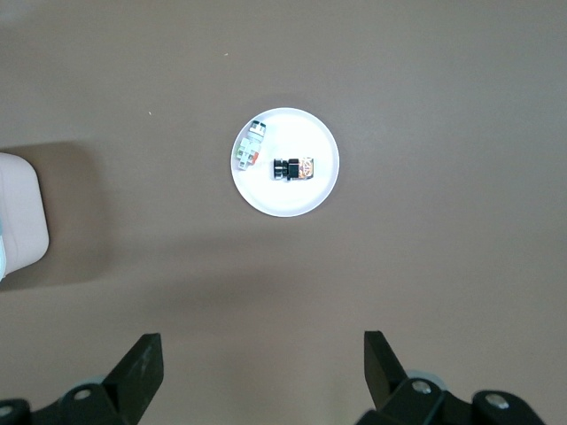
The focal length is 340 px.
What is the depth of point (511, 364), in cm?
62.7
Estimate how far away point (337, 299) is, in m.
0.62
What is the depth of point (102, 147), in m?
0.60
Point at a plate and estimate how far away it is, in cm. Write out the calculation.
Position in the image: (296, 135)
Edges: (230, 162), (338, 162)
Size in pixels = 338 − 230 = 108 px
Physical size ≈ 18.5 cm
Depth = focal length × physical size / size in pixels = 340 × 18.5 / 108 = 58.2 cm
